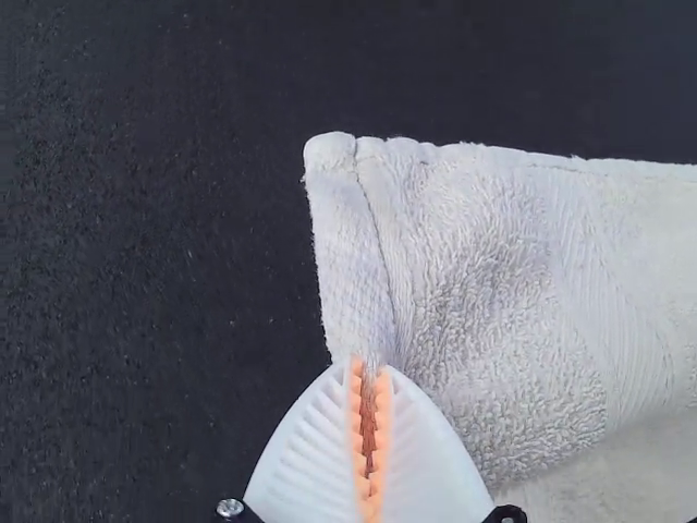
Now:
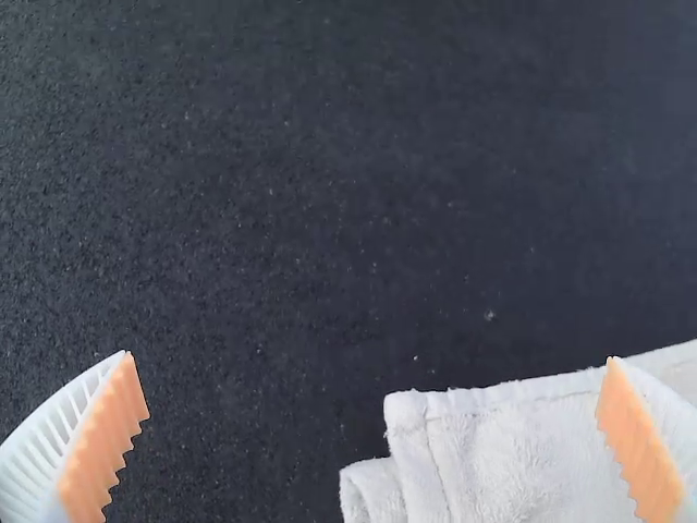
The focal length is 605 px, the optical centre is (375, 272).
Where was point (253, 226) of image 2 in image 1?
[179, 296]
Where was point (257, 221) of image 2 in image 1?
[182, 290]
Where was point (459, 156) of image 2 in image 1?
hidden
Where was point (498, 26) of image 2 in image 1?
out of view
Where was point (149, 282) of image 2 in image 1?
[91, 377]
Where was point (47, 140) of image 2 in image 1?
out of view
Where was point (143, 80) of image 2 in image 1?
[40, 158]
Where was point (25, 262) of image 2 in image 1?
out of view
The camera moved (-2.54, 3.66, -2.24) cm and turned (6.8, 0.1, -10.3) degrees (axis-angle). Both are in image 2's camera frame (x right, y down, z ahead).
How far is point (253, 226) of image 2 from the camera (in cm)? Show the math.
Match in image 1: (179, 296)
Lens distortion: too large to triangulate
Depth by eye: about 22.0 cm
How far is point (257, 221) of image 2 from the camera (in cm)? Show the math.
Match in image 1: (182, 290)
Lens distortion: too large to triangulate
Depth by eye: about 22.1 cm
